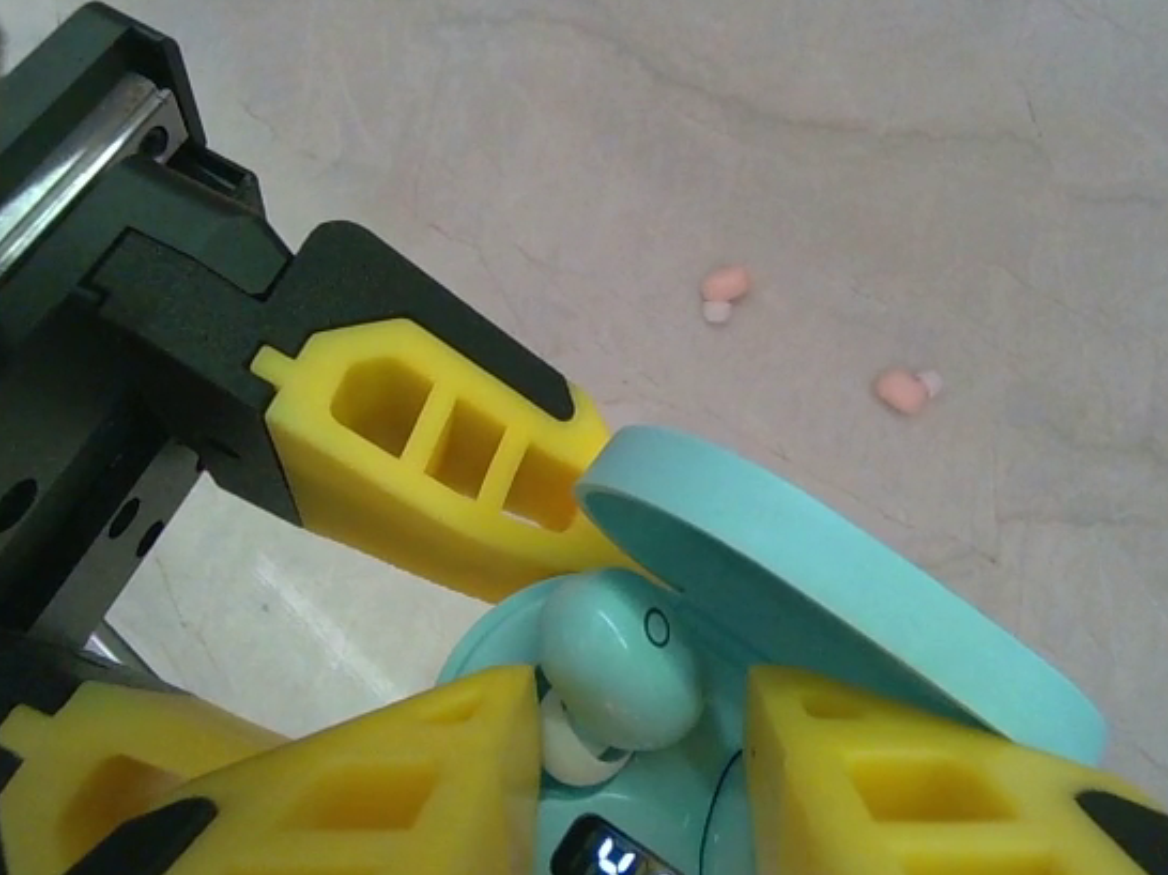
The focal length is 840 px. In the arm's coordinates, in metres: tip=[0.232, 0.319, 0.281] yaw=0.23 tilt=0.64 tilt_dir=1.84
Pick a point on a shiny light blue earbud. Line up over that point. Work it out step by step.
Shiny light blue earbud: pixel (619, 649)
Where the gripper would land: (638, 711)
Error right in the picture ~ -0.003 m
Error up in the picture ~ 0.007 m
Picture right, in the arm's axes = (cos(yaw), sin(yaw)) = (cos(0.23), sin(0.23)) = (0.974, 0.228)
Picture up, in the arm's axes = (-sin(yaw), cos(yaw)) = (-0.228, 0.974)
Move = error right * picture right + error up * picture up = -0.003 * (0.974, 0.228) + 0.007 * (-0.228, 0.974) = (-0.005, 0.006) m
Target = tip + move = (0.232, 0.319) + (-0.005, 0.006) = (0.227, 0.325) m
Length of the move = sqrt((-0.005)**2 + 0.006**2) = 0.008 m
Lined up to begin with (within 0.02 m)? 0.008 < 0.02, so yes
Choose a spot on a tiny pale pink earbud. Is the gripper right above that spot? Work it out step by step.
Tiny pale pink earbud: pixel (724, 285)
Where the gripper would land: (638, 711)
Error right in the picture ~ 0.032 m
Error up in the picture ~ 0.130 m
Picture right, in the arm's axes = (cos(yaw), sin(yaw)) = (cos(0.23), sin(0.23)) = (0.974, 0.228)
Picture up, in the arm's axes = (-sin(yaw), cos(yaw)) = (-0.228, 0.974)
Move = error right * picture right + error up * picture up = 0.032 * (0.974, 0.228) + 0.130 * (-0.228, 0.974) = (0.002, 0.134) m
Target = tip + move = (0.232, 0.319) + (0.002, 0.134) = (0.234, 0.453) m
Length of the move = sqrt(0.002**2 + 0.134**2) = 0.134 m
Lined up (within 0.02 m)? 0.134 >= 0.02, so no
